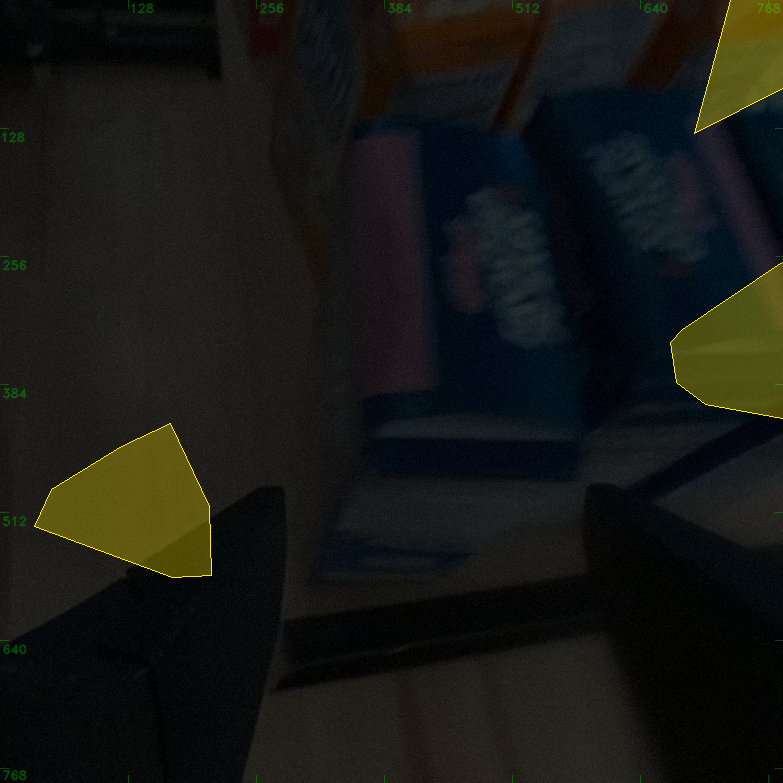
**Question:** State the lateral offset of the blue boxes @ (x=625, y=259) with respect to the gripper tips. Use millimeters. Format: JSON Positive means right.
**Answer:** {"right_mm": 37}

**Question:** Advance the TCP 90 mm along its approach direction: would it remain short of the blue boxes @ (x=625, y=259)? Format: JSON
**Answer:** {"value": false}

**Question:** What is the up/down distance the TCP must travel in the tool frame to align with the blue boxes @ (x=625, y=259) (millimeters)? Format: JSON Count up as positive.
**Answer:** {"up_mm": 32}

